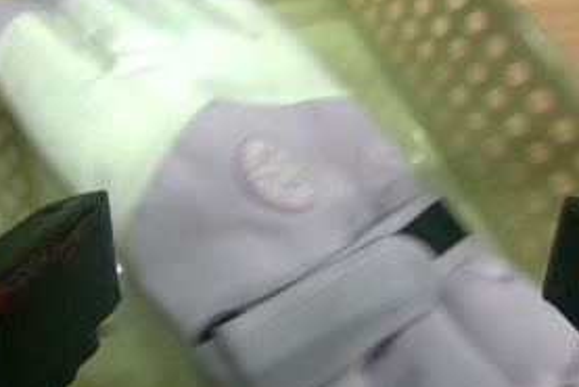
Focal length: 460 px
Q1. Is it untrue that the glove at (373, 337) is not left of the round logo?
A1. no

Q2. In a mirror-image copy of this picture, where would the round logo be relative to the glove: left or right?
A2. right

